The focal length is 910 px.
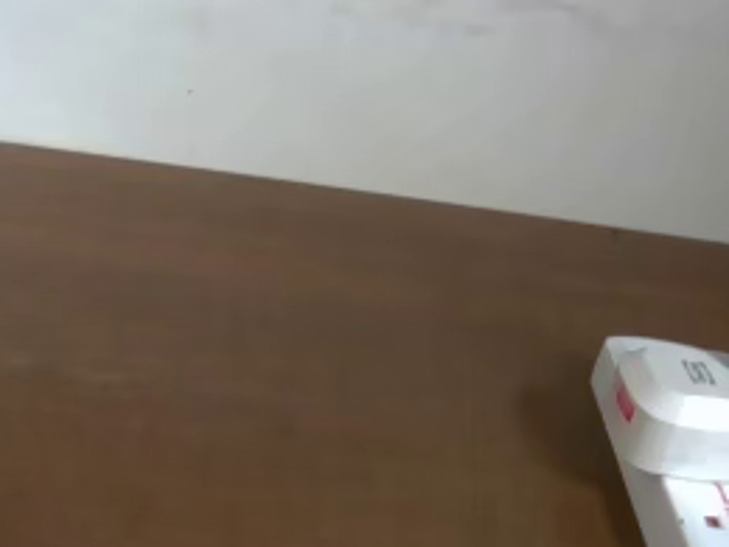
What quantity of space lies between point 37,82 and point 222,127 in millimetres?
127

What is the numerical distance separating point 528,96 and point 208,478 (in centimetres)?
35.6

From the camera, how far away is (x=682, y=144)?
0.623 m

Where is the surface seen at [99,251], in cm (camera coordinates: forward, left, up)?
(49.1, 14.7, 1.3)

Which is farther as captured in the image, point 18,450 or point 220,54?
point 220,54

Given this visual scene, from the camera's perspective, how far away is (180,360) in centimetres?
41.6

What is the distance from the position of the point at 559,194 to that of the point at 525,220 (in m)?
0.027

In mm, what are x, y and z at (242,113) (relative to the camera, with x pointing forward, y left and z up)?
(600, 81, 105)

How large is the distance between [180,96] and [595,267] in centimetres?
28.0

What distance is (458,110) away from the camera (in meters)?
0.606

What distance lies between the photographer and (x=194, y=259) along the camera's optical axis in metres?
0.504

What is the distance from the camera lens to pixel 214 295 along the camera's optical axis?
0.474 m

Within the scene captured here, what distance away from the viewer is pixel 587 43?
591 millimetres

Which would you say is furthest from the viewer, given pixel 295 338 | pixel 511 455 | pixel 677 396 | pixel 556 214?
pixel 556 214

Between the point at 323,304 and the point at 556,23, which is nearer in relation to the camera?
the point at 323,304

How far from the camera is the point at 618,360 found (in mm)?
396

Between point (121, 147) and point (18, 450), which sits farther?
point (121, 147)

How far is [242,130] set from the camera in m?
0.606

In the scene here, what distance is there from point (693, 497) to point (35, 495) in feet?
0.796

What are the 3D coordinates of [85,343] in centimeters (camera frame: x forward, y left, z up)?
(41.2, 13.1, -3.3)

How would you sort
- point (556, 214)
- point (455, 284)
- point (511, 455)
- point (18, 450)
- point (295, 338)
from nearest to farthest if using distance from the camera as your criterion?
point (18, 450) → point (511, 455) → point (295, 338) → point (455, 284) → point (556, 214)

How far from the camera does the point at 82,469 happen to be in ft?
1.103

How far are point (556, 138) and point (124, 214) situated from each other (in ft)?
0.914
